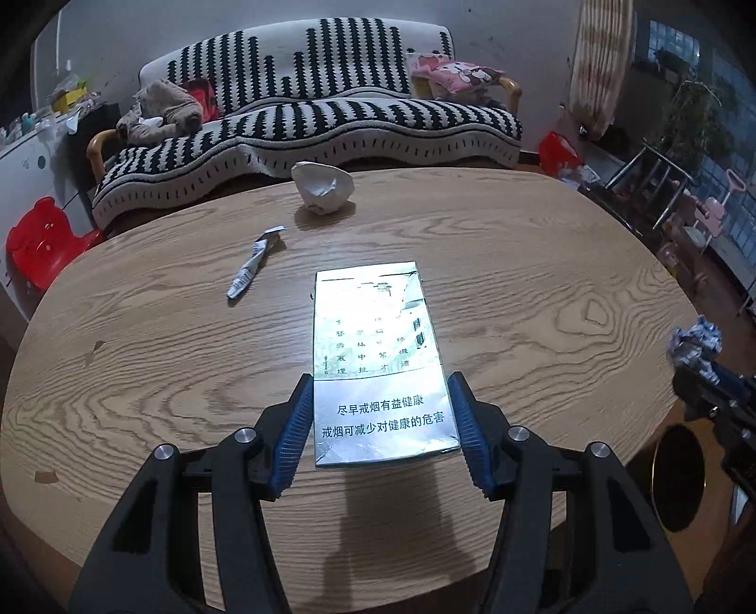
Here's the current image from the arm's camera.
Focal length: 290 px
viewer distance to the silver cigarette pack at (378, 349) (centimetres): 12.5
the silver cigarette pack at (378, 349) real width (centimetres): 5.4
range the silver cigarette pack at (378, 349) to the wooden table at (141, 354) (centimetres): 25.5
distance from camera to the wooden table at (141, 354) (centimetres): 21.5
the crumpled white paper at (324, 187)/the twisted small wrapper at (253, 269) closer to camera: twisted small wrapper
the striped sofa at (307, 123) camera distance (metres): 0.752
